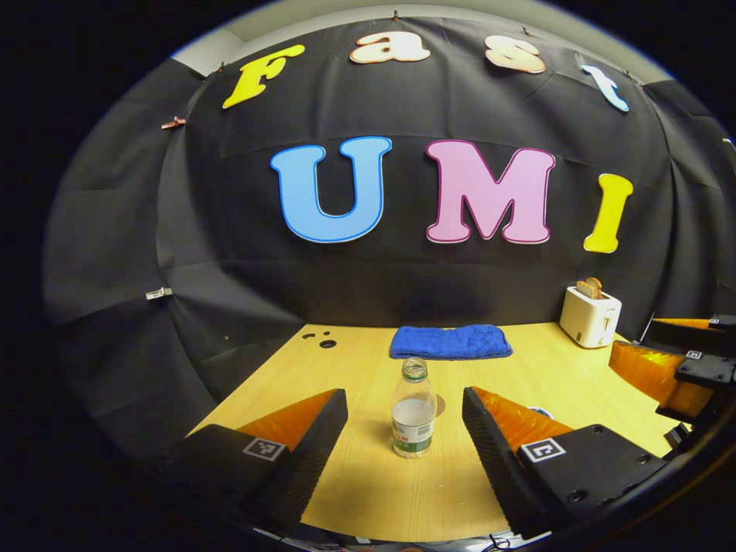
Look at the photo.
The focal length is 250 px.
Check whether the surface at x=326, y=411 lies at a greater depth than the surface at x=322, y=348.
[A] Yes
[B] No
-> [B]
Is the surface at x=499, y=431 further back in the scene than the surface at x=284, y=395?
[A] Yes
[B] No
-> [B]
Quick one: depth of the surface at x=514, y=233?
[A] 34.5 inches
[B] 90.3 inches
[C] 21.3 inches
[D] 55.8 inches
-> [C]
